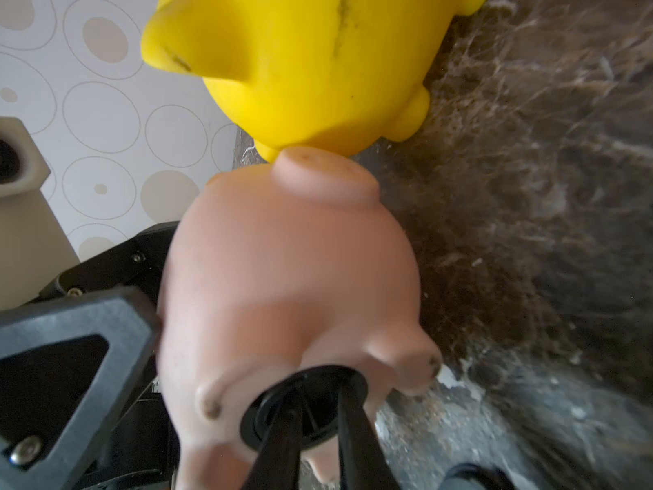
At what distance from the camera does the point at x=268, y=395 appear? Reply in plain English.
I'd estimate 0.082 m.
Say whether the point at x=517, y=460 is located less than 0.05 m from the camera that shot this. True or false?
false
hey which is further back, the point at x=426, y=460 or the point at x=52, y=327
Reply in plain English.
Probably the point at x=426, y=460.
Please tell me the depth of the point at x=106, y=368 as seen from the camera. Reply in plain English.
The point at x=106, y=368 sits about 0.083 m away.
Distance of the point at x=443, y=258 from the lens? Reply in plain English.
About 0.115 m.
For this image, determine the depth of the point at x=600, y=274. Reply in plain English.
Around 0.075 m.
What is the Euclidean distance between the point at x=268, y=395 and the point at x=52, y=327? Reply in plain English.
I get 0.067 m.
